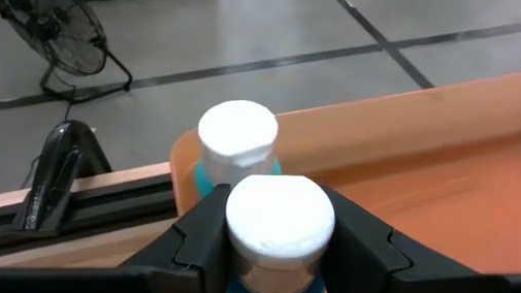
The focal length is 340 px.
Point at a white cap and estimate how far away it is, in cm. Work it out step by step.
Location: (236, 126)
Edge pixels: (198, 133), (277, 133)
Apparent size = 277 − 198 = 79 px
Real size ≈ 2.6 cm
Depth = focal length × real size / apparent size = 340 × 2.6 / 79 = 11.2 cm
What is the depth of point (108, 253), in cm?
18.7
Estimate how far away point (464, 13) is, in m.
2.167
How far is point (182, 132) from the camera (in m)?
1.451
